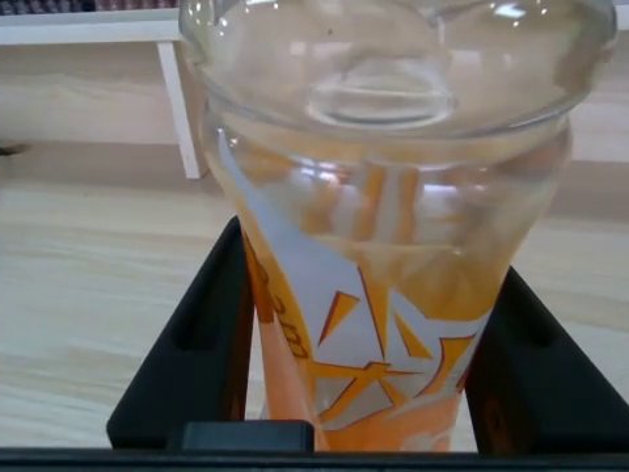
distance camera pixel [203, 418]
(A) 111 mm
(B) 65 mm
Answer: B
distance camera pixel [148, 219]
(A) 268 mm
(B) 443 mm
Answer: B
distance camera pixel [117, 346]
(A) 136 mm
(B) 1395 mm
(C) 296 mm
(D) 642 mm
Answer: C
distance camera pixel [22, 290]
(A) 702 mm
(B) 361 mm
(C) 185 mm
(D) 1365 mm
Answer: B
